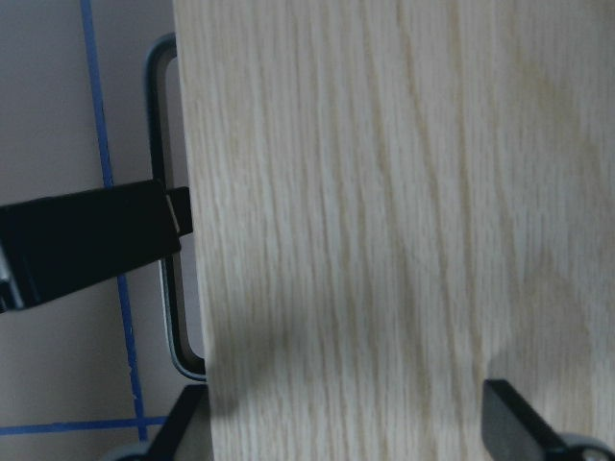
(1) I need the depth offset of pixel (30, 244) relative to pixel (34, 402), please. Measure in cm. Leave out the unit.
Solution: -36.5
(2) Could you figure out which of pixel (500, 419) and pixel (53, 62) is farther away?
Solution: pixel (53, 62)
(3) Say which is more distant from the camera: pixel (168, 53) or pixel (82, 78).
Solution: pixel (82, 78)
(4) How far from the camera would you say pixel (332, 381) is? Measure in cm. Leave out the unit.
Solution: 15.7
